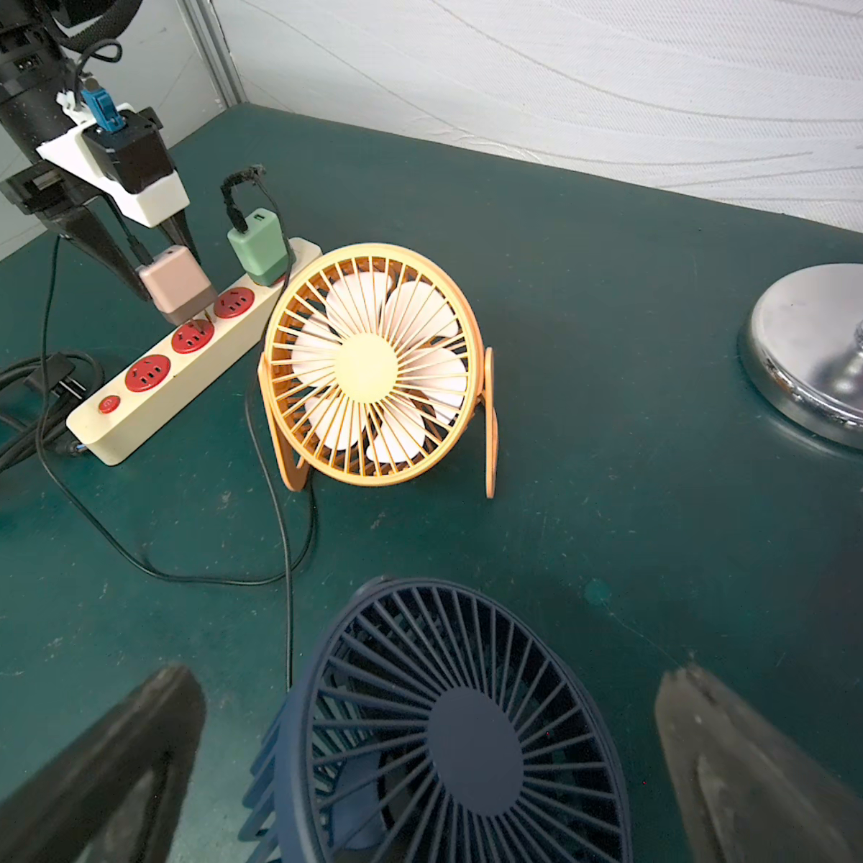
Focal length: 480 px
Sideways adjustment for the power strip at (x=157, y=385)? Left: 21.2 centimetres.
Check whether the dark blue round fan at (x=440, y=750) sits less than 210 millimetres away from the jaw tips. Yes.
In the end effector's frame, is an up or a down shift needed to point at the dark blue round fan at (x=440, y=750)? Down.
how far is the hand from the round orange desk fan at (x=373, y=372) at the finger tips 21.5 centimetres.
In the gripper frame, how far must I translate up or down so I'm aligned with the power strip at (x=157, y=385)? Down: 6.2 centimetres.
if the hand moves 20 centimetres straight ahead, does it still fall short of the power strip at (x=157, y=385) Yes.
